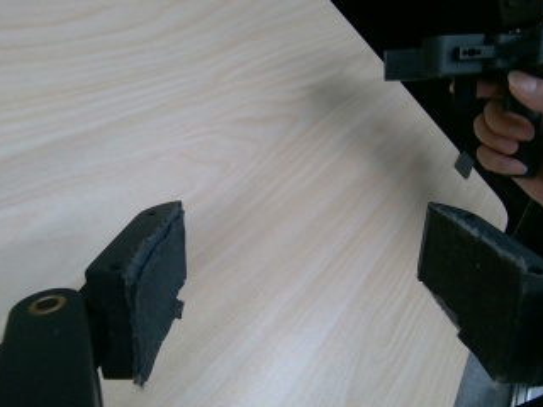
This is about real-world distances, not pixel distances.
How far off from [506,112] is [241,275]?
0.237 metres

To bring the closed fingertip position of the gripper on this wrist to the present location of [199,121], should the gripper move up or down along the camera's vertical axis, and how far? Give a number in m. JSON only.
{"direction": "up", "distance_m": 0.065}

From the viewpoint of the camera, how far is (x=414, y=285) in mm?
292

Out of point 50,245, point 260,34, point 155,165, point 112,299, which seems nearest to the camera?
point 112,299

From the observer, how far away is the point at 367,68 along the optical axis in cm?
42.8

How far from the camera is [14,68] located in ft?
0.665

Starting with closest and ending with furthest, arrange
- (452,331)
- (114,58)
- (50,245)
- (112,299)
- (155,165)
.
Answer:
(112,299), (50,245), (155,165), (114,58), (452,331)

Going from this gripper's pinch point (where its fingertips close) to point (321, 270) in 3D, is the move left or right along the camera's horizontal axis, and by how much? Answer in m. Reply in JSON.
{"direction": "right", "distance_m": 0.024}

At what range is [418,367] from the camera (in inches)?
10.02

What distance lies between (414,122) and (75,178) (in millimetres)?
364

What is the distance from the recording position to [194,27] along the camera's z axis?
298 millimetres

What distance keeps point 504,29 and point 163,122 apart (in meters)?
0.286

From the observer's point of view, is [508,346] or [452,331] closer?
[508,346]

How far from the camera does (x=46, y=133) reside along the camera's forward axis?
19.6 cm

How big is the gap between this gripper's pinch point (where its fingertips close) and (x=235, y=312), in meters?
0.109

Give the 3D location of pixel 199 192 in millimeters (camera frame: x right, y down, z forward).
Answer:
(-45, -7, 228)

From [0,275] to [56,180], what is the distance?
0.173 feet

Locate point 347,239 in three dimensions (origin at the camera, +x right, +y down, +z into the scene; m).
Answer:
(0.057, 0.027, 0.277)

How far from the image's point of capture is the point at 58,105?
206mm

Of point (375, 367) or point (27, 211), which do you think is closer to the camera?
point (27, 211)

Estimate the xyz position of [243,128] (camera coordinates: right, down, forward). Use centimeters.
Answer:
(-2.1, -5.6, 27.5)

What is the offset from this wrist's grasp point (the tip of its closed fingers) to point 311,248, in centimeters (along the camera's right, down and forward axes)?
(1.8, 2.3, 14.1)

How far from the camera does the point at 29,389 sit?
0.047 m

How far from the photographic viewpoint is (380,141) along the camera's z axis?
367mm

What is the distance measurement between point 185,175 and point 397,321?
0.180m

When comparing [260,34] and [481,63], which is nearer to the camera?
[481,63]

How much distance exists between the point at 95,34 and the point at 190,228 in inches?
5.81
